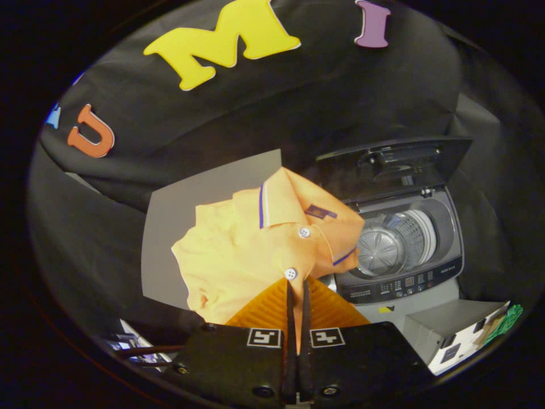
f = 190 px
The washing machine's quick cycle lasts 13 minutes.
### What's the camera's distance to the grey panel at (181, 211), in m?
Approximately 0.345 m.

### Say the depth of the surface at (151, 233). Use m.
Approximately 0.367 m.

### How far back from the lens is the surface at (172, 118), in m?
Approximately 0.416 m.

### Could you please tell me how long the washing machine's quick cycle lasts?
The quick cycle lasts 13 minutes.

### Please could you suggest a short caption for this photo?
Gripper, orange shirt and open washing machine

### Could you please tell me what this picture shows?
A gripper is at a yellow-orange collared shirt lying on a grey board, next to a small top-loading washing machine with its lid open.

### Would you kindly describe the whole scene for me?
A wide-angle view shows a black gripper with orange parts reaching towards a yellow-orange collared shirt on a grey board. To the right is a small washing machine with its lid raised, and a box sits in front of it. Colourful letters, including a yellow M and an orange U, are on the dark cloth behind.

